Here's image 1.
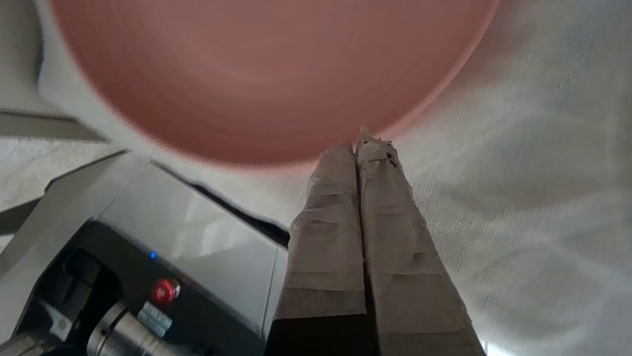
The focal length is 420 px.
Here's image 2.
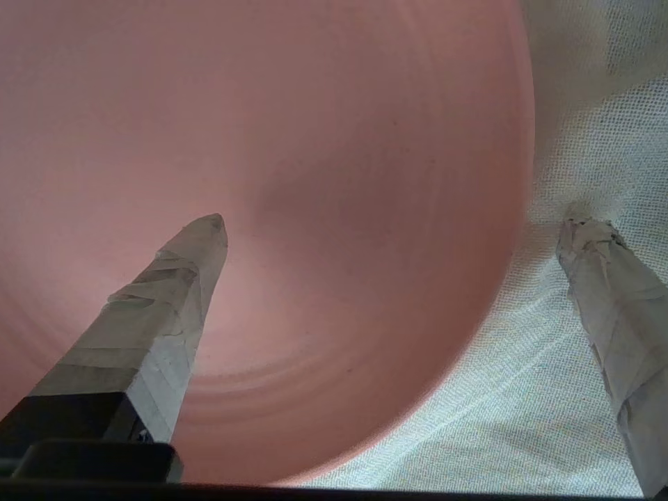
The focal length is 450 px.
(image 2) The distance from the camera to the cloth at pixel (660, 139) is 0.104 m.
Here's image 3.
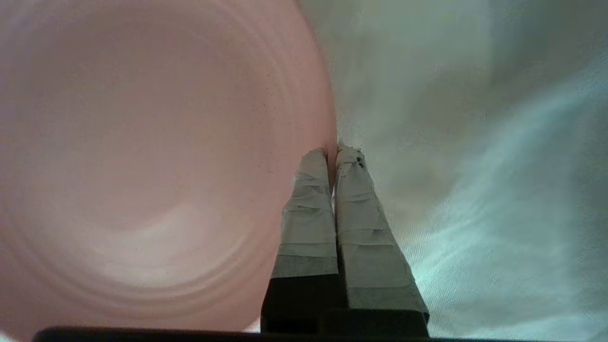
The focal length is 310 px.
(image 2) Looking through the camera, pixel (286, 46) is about 0.127 m away.
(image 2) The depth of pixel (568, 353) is 0.121 m.
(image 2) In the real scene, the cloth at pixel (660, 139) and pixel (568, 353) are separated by 0.060 m, point to point.
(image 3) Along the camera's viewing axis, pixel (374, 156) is 0.137 m out.
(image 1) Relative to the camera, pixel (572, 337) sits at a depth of 0.172 m.
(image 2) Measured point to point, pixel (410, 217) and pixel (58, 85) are 0.117 m apart.
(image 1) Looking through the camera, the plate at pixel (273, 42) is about 0.192 m away.
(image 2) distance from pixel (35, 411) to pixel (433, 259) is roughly 0.092 m
